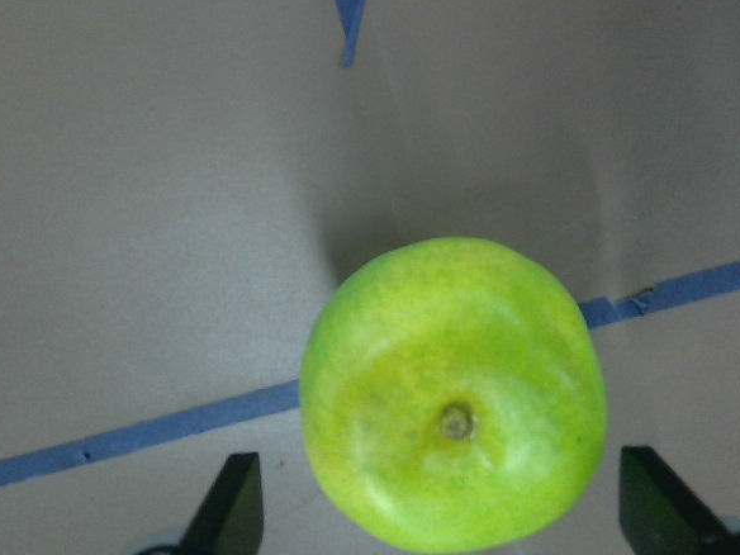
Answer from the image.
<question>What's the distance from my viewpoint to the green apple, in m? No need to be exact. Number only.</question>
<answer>0.14</answer>
